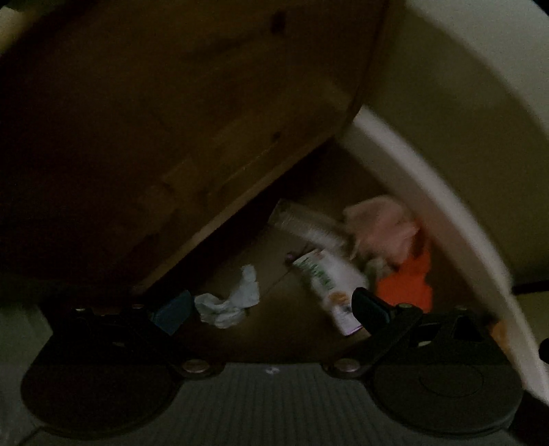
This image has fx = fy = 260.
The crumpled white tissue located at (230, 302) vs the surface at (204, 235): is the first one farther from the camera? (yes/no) Yes.
